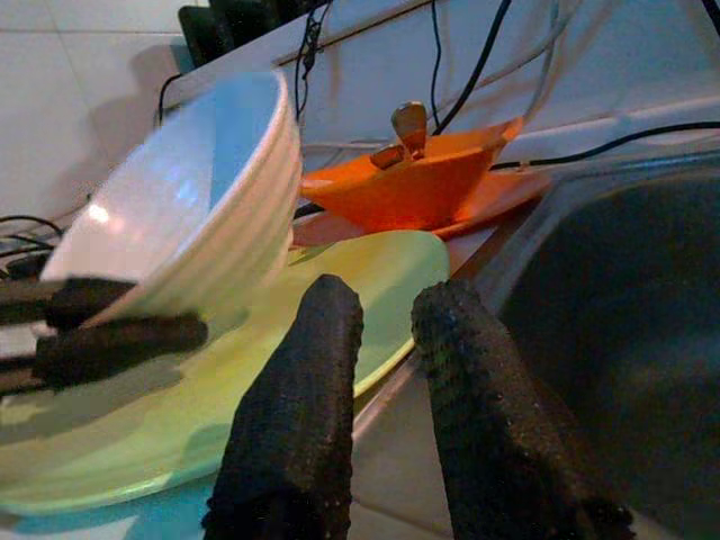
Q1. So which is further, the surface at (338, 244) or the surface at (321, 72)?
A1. The surface at (321, 72).

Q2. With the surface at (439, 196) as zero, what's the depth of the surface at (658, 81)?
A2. 0.088m.

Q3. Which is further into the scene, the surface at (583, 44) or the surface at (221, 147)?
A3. The surface at (583, 44).

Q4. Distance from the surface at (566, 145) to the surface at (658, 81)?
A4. 0.094m.

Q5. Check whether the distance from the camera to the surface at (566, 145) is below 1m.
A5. Yes.

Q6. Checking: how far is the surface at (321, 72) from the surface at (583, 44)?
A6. 0.329m.

